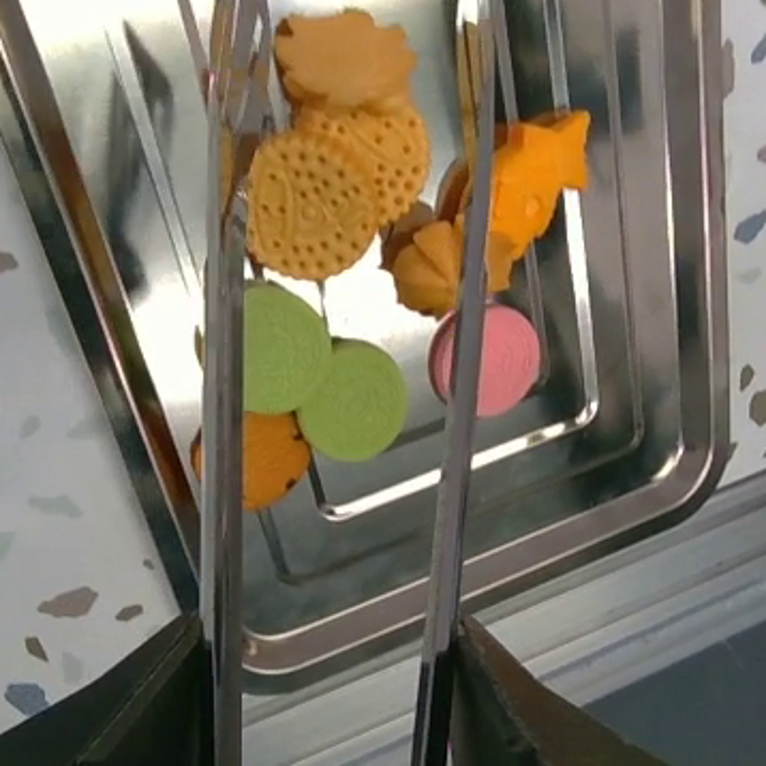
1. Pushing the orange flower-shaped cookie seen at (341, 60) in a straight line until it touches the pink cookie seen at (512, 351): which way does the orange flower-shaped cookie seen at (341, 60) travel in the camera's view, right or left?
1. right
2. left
1.
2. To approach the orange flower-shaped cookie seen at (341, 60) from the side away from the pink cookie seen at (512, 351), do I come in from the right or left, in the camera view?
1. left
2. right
1.
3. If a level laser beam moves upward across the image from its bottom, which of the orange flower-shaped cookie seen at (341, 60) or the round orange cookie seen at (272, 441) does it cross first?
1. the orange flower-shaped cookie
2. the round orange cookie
2.
